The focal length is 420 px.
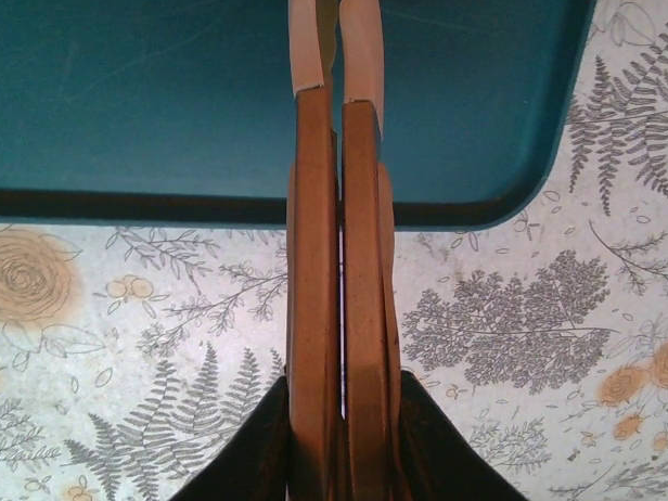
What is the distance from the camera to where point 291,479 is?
0.07 meters

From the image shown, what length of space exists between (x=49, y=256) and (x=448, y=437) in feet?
0.57

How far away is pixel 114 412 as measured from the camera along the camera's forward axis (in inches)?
7.94

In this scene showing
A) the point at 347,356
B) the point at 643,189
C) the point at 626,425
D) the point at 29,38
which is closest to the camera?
the point at 347,356

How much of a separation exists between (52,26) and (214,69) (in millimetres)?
53

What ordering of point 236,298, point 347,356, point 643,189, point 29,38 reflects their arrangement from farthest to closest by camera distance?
1. point 643,189
2. point 236,298
3. point 29,38
4. point 347,356

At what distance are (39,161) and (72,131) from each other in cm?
1.7

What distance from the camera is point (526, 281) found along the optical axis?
0.723 ft

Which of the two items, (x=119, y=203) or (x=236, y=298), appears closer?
(x=119, y=203)

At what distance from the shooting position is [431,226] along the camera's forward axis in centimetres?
18.8

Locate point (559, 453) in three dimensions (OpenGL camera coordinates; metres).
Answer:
(0.147, -0.133, -0.273)

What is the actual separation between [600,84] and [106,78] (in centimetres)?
20.6

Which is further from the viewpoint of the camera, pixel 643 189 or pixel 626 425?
pixel 626 425

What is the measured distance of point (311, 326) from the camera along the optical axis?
0.08 m

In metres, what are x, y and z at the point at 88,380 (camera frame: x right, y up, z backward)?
(-0.114, -0.060, -0.193)

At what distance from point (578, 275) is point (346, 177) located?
19.1cm

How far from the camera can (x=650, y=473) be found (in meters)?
0.30

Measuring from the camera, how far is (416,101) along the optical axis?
176 millimetres

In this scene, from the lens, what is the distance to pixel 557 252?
0.713 ft

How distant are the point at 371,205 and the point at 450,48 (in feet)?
0.39

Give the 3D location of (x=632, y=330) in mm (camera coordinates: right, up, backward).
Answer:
(177, -47, -247)

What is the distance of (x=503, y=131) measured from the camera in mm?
187

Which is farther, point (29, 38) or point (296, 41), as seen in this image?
point (29, 38)
